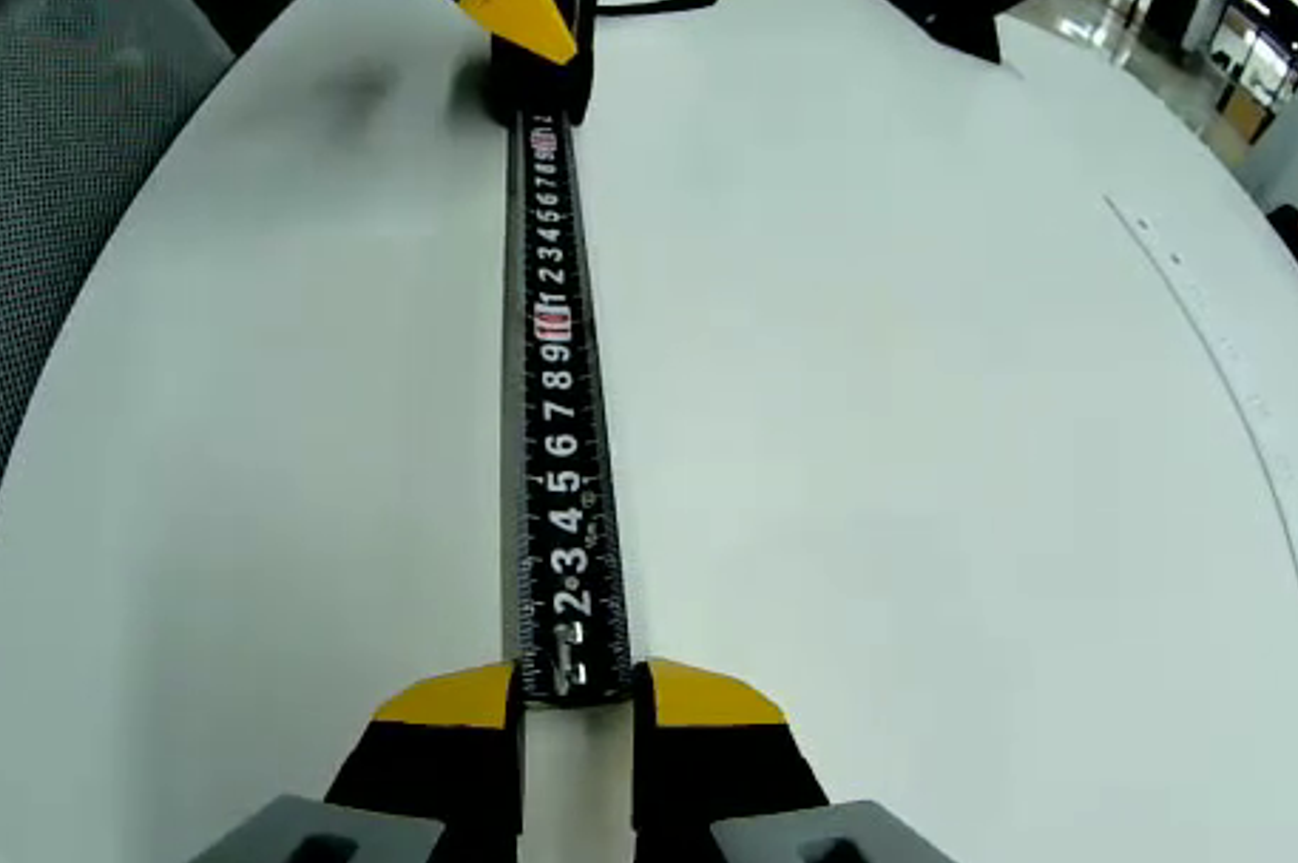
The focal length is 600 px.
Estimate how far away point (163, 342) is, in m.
0.174
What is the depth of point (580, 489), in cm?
13.8
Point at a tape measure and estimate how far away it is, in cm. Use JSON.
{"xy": [569, 569], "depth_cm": 12.4}
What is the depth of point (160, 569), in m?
0.129
